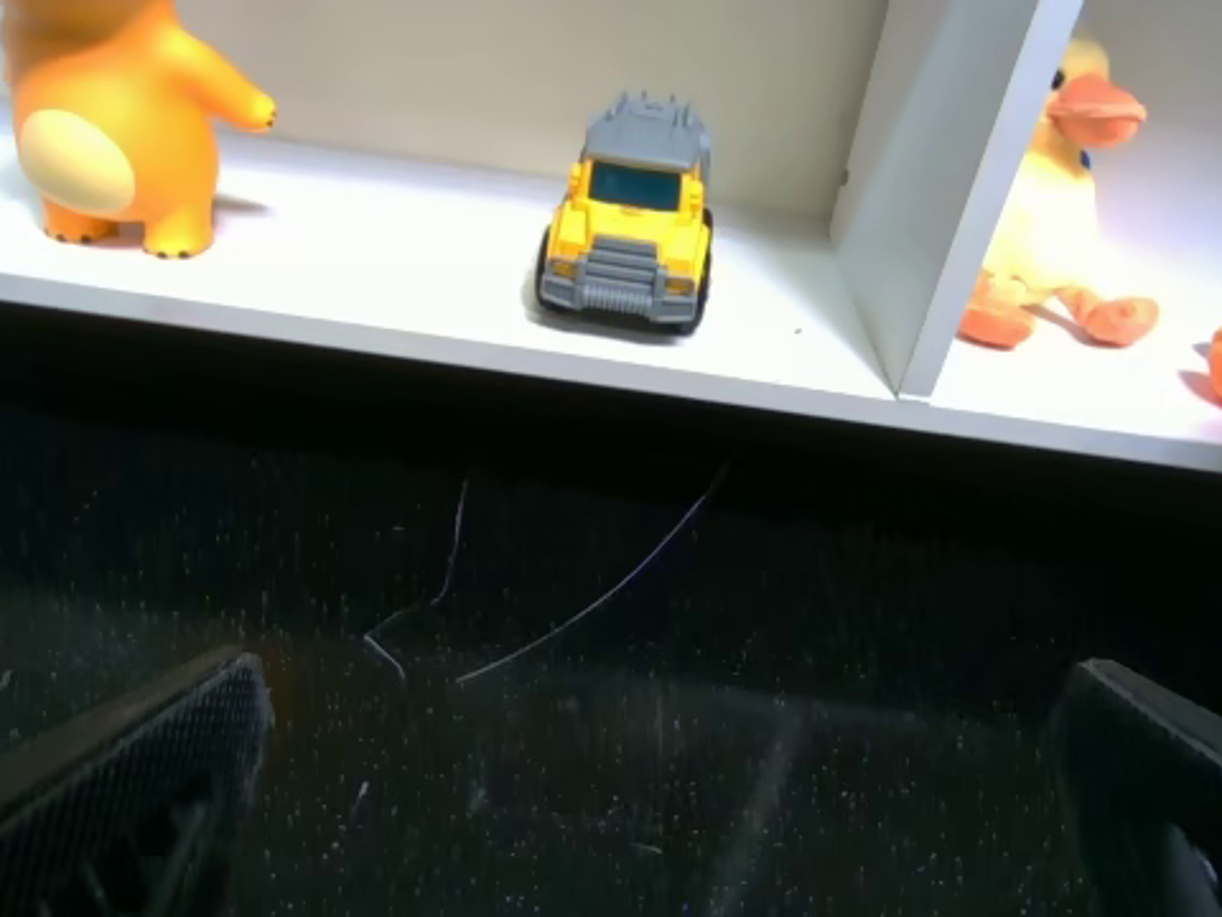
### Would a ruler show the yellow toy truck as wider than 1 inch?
yes

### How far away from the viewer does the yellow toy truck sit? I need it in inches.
11.8 inches

